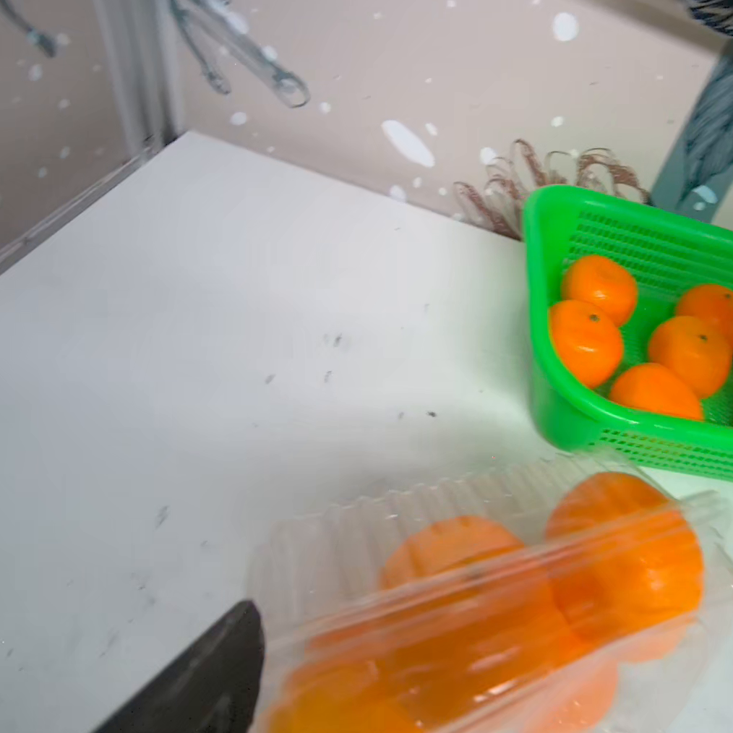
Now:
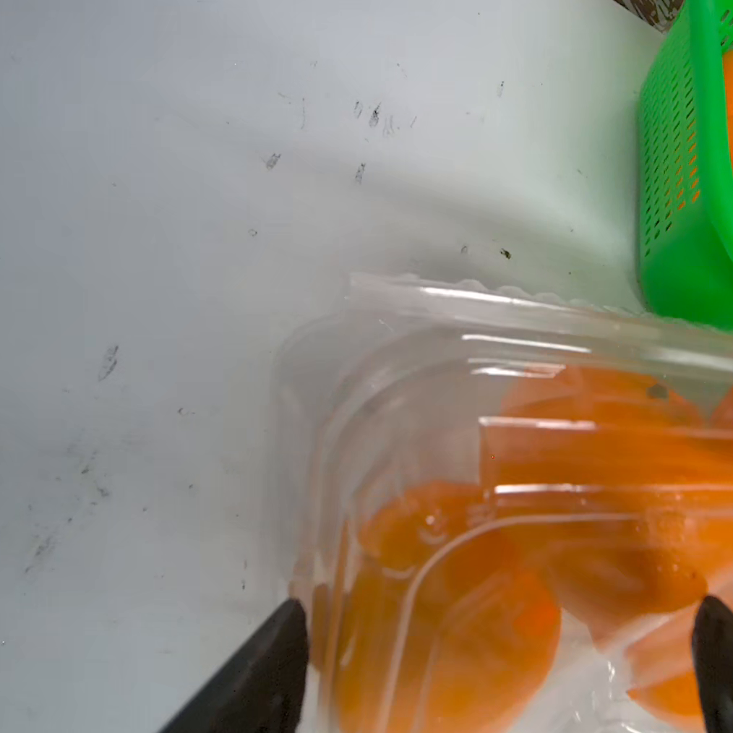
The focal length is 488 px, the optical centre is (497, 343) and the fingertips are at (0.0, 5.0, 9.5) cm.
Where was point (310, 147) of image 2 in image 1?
[294, 367]
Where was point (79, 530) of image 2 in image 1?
[136, 626]
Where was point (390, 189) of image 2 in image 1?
[349, 384]
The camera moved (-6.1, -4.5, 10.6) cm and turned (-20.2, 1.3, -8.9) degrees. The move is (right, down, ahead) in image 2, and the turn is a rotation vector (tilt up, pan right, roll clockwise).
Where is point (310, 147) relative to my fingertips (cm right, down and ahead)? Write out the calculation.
Match in image 1: (294, 367)
Lens distortion: small
Corrected for the turn = (294, 367) rotated by (20.2, -1.3, 8.9) degrees = (281, 154)
Parallax in x = 281 - 310 = -29 px
Pixels from centre = 281 - 497 = -216 px
Depth = (focal length * move right - pixels from centre * move ahead) / parallax = (488 * (-6.1) - (-216) * 10.6) / (-29) = (-2976.8 - (-2289.6)) / (-29) = -687.2 / (-29) = 23.7 cm
Right of the camera ≈ -9.1 cm
Down from the camera ≈ -8.9 cm
Offset = (right, down, depth) - fingertips = (-9.1, -8.9, 23.7) - (0.0, 5.0, 9.5) = (-9.1, -13.9, 14.2) cm
Between the fingers? no
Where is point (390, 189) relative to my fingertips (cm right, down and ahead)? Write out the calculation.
Match in image 1: (349, 384)
Lens distortion: small
Corrected for the turn = (349, 384) rotated by (20.2, -1.3, 8.9) degrees = (339, 183)
Parallax in x = 339 - 390 = -51 px
Pixels from centre = 339 - 497 = -158 px
Depth = (focal length * move right - pixels from centre * move ahead) / parallax = (488 * (-6.1) - (-158) * 10.6) / (-51) = (-2976.8 - (-1674.8)) / (-51) = -1302 / (-51) = 25.5 cm
Right of the camera ≈ -5.6 cm
Down from the camera ≈ -7.5 cm
Offset = (right, down, depth) - fingertips = (-5.6, -7.5, 25.5) - (0.0, 5.0, 9.5) = (-5.6, -12.5, 16.0) cm
Between the fingers? no
